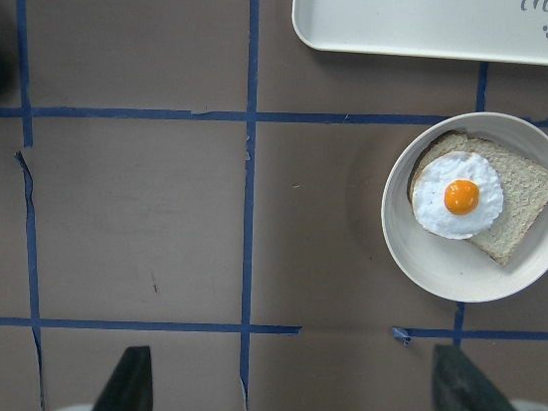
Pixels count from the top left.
Would telling the robot to swing its gripper rightward in the camera frame send it toward it or away from it, with respect to the egg at (458,194)?
Options: toward it | away from it
toward it

If the next step is backing off from the egg at (458,194), which way, right or left in the camera image, should the gripper head?
Options: right | left
left

